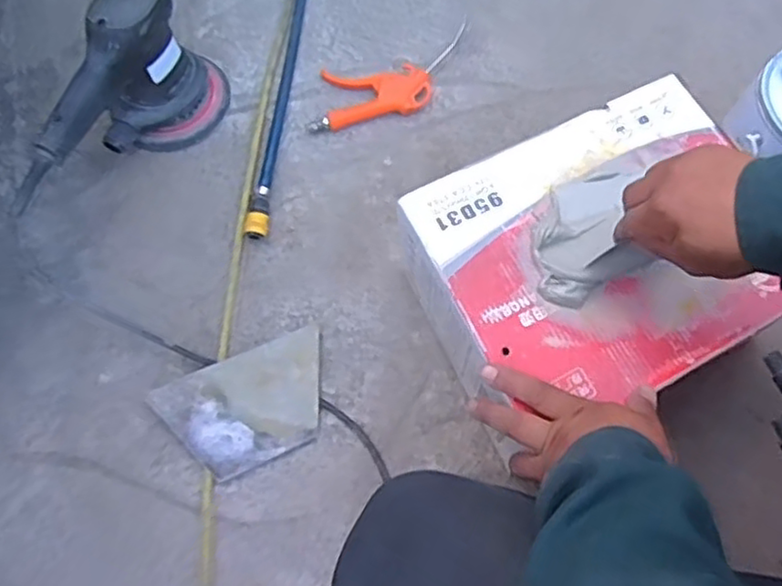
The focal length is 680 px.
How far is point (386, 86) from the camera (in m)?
0.86
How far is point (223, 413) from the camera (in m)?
0.68
